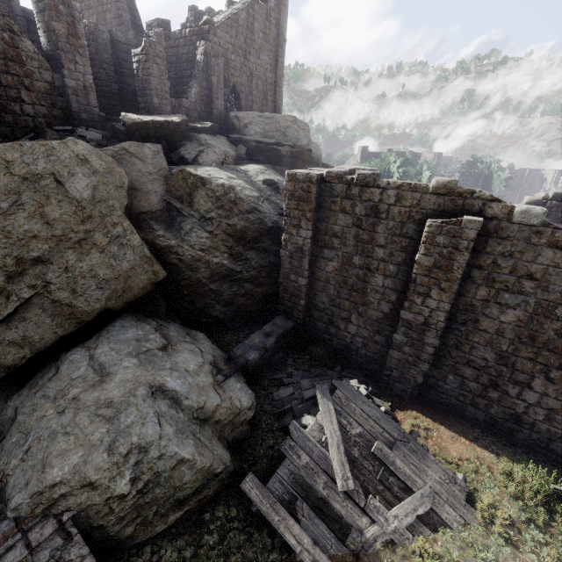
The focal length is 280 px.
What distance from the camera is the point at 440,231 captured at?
812cm

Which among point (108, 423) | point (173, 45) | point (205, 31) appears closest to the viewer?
point (108, 423)

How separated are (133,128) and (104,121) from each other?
12.4 feet

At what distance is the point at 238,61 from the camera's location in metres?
22.2

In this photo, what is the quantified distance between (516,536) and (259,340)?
27.7 ft

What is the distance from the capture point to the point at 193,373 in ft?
28.0

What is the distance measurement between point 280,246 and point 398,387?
24.8 ft

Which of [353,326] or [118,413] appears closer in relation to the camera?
[118,413]

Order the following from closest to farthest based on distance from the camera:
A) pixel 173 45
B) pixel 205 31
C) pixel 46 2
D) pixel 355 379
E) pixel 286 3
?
pixel 355 379 < pixel 46 2 < pixel 205 31 < pixel 173 45 < pixel 286 3

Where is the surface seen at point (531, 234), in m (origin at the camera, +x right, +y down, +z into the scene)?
(6.56, -1.21, 7.35)

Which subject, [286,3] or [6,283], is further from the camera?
[286,3]

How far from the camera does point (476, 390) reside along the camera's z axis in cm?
938

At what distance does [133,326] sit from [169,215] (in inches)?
207

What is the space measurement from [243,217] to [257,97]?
63.0ft

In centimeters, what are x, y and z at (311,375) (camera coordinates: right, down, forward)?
(114, 355, 1058)

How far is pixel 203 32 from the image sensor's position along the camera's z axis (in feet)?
63.6

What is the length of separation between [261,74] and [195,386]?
90.0 feet

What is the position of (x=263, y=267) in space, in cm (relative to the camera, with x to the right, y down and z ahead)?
(-78, -62, 1288)

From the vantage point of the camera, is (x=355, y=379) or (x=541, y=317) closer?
(x=541, y=317)

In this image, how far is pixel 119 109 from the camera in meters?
19.7

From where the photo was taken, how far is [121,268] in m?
10.3

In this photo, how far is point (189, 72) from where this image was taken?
20984 millimetres

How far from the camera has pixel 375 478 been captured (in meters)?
7.05
